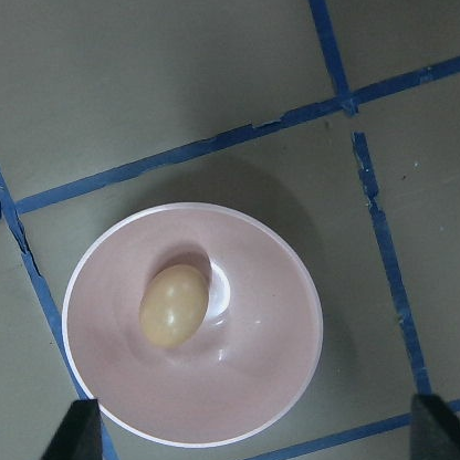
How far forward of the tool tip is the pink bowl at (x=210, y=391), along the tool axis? 17.2 centimetres
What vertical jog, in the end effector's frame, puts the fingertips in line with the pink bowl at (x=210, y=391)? 7.1 centimetres down
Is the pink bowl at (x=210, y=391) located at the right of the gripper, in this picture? No
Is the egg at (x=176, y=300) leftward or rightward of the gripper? Left
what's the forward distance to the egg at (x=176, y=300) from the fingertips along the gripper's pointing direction 17.0 centimetres
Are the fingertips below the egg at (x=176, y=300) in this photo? Yes
